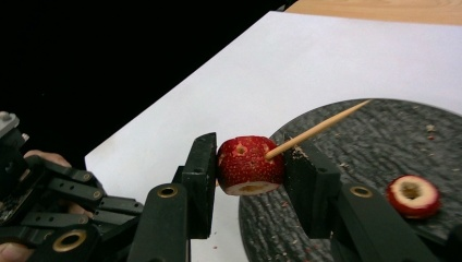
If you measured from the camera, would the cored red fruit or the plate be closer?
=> The cored red fruit
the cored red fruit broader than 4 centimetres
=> No
